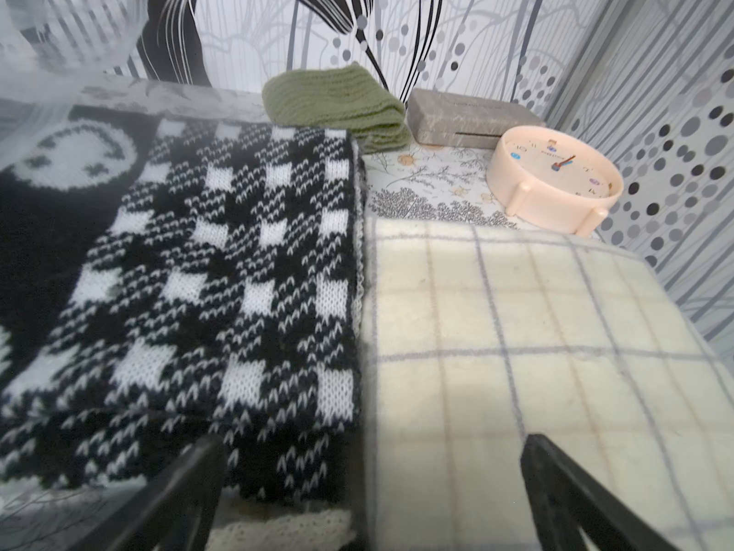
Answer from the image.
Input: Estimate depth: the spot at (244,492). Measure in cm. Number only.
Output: 12.6
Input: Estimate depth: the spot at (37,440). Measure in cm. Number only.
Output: 12.4
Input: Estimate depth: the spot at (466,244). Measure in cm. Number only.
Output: 18.6
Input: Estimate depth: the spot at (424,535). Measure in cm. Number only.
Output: 11.1
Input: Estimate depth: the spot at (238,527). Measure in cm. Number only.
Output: 10.3
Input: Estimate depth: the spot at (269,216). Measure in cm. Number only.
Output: 19.0
